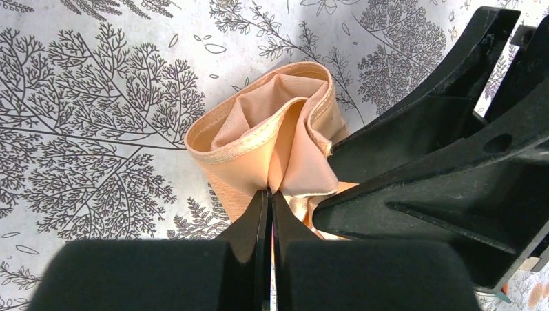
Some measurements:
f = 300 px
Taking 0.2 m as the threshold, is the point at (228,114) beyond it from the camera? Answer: No
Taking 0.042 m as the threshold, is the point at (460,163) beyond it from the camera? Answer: Yes
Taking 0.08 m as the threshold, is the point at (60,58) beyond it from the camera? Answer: Yes
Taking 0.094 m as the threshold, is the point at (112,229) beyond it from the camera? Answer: Yes
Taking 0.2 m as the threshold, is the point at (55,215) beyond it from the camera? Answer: No
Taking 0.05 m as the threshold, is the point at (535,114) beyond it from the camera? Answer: Yes
